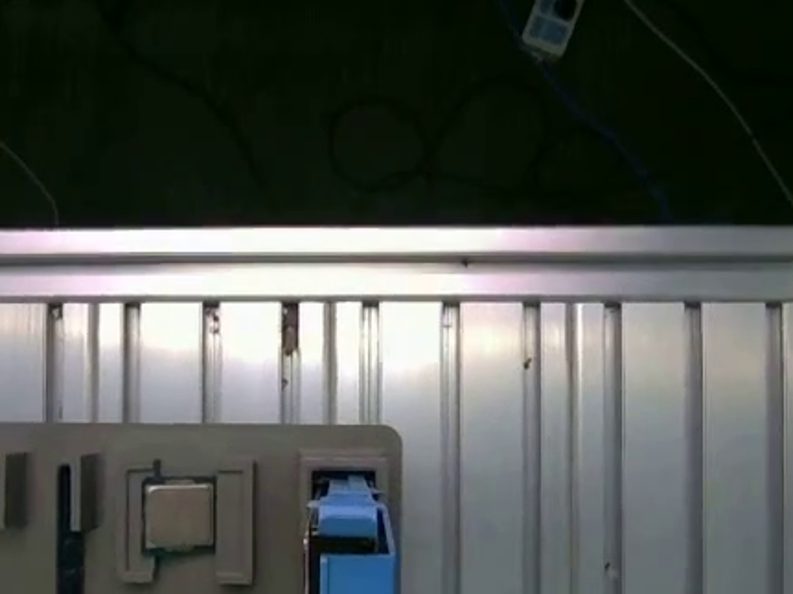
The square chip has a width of 3 cm.
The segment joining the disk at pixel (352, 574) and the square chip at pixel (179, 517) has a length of 16 cm.
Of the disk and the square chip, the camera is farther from the square chip.
